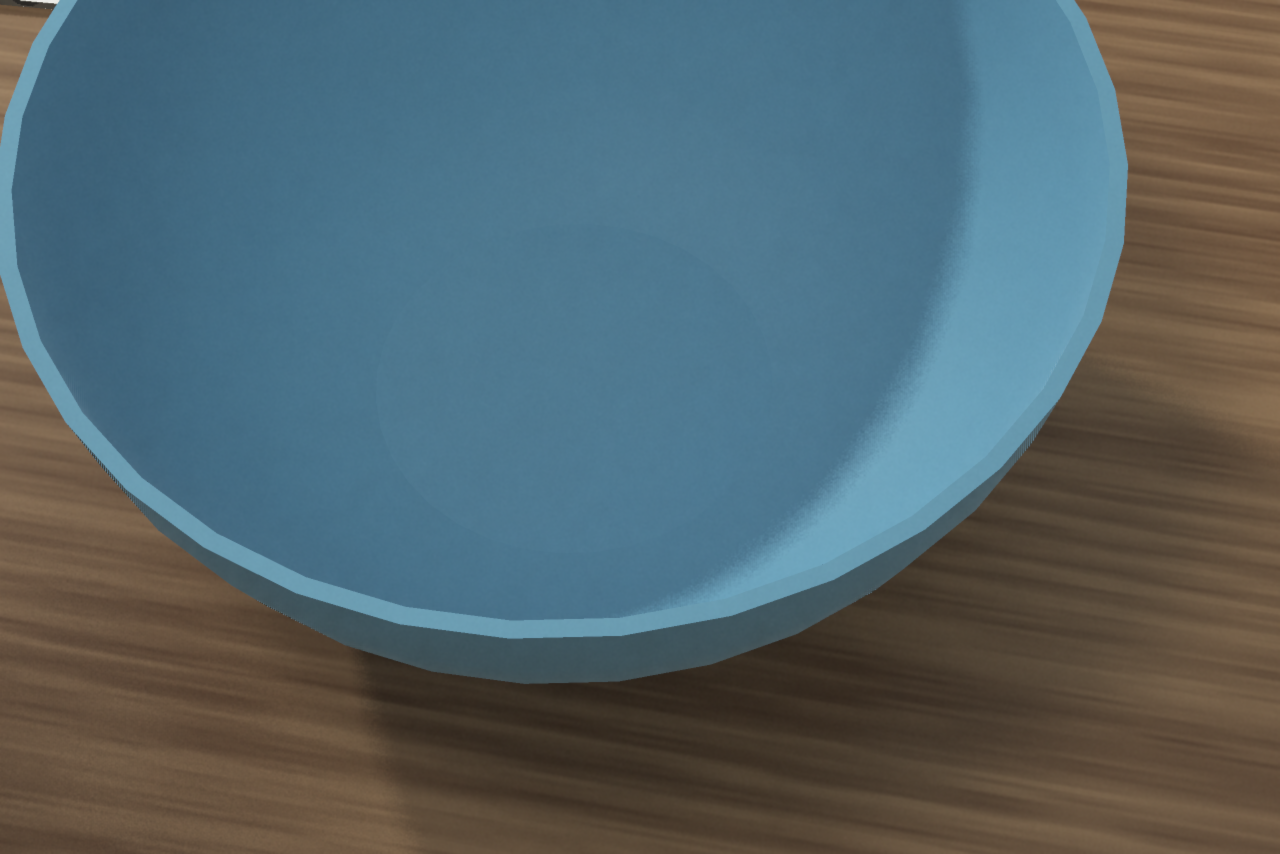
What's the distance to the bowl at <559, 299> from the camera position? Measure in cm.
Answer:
roughly 47.8 cm
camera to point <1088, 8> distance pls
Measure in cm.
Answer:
roughly 52.4 cm
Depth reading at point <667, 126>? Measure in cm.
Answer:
roughly 48.9 cm
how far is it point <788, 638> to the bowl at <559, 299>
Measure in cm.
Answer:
roughly 8.5 cm
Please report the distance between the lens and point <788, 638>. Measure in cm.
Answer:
roughly 44.1 cm
